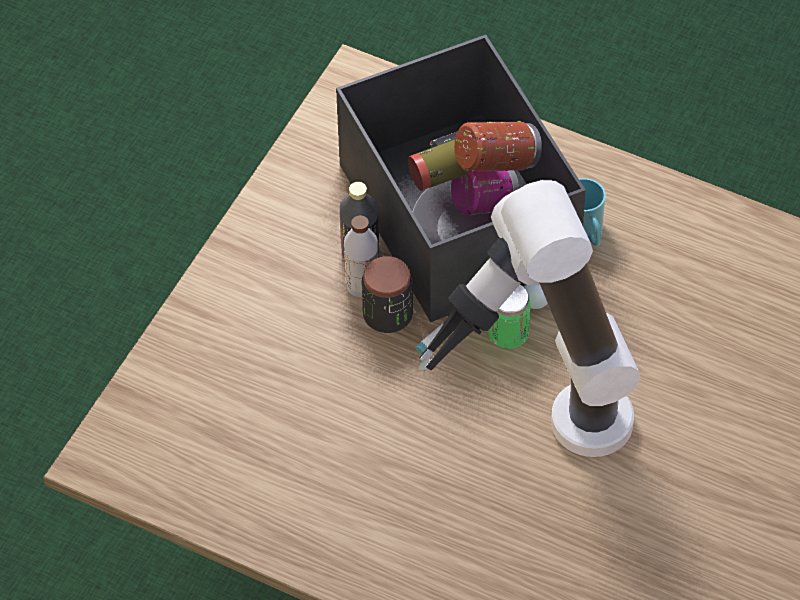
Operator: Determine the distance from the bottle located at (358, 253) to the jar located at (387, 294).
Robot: 0.10m
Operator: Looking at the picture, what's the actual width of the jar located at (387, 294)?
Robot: 0.09m
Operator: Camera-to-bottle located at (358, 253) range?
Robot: 4.69m
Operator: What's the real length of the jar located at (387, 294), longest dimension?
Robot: 0.14m
